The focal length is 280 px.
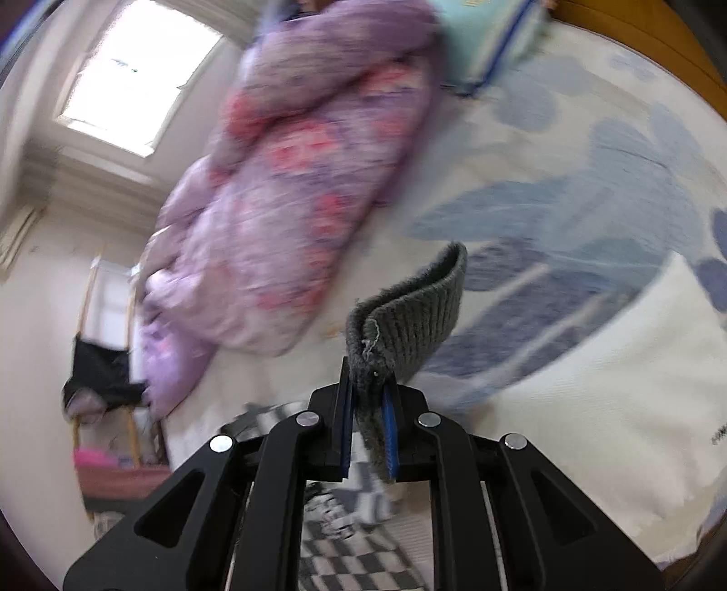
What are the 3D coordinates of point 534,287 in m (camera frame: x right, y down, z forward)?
(0.199, -0.011, 0.283)

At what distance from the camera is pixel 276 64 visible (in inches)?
11.40

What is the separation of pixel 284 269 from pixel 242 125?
10.78 inches

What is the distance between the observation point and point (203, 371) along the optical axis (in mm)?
758

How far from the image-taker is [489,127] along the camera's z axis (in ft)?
1.150

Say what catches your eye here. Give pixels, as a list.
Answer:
- checkered fabric (349, 554)
- mint pillow (482, 40)

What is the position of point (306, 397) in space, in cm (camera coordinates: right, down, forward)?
(-10.3, 18.2, 48.0)

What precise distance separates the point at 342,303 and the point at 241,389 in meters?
0.375

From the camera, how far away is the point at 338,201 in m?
0.386

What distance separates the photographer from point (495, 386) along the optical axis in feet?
0.942

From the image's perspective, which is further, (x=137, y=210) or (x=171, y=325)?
(x=137, y=210)

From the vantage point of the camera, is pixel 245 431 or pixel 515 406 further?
pixel 245 431

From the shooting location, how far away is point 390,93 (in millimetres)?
339

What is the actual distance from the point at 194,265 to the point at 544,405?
75.2cm

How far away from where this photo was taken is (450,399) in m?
0.317

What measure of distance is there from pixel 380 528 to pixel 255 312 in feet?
1.411

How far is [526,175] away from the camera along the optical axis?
307 millimetres

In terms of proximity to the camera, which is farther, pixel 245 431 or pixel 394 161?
pixel 245 431
